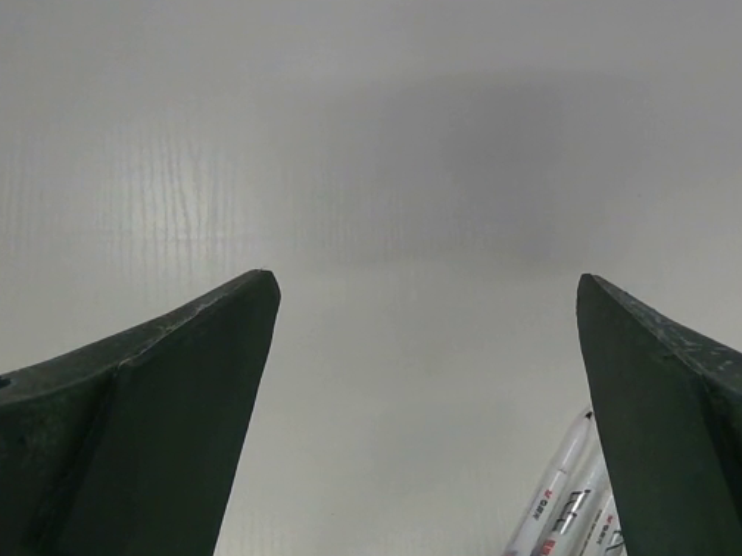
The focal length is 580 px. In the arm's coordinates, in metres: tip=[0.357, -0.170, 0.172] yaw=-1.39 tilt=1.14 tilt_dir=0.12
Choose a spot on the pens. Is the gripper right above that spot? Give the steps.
Pens: pixel (569, 511)
Spot straight below the gripper: (415, 333)
Error right in the picture ≈ 0.079 m
Error up in the picture ≈ -0.087 m
Picture right, in the arm's axes = (cos(yaw), sin(yaw)) = (cos(-1.39), sin(-1.39)) = (0.180, -0.984)
Picture up, in the arm's axes = (-sin(yaw), cos(yaw)) = (0.984, 0.180)
Move = error right * picture right + error up * picture up = 0.079 * (0.180, -0.984) + (-0.087) * (0.984, 0.180) = (-0.071, -0.093) m
Target = tip + move = (0.357, -0.170) + (-0.071, -0.093) = (0.286, -0.263) m
Length of the move = sqrt((-0.071)^2 + (-0.093)^2) = 0.117 m
Lined up (within 0.02 m)? 0.117 >= 0.02, so no
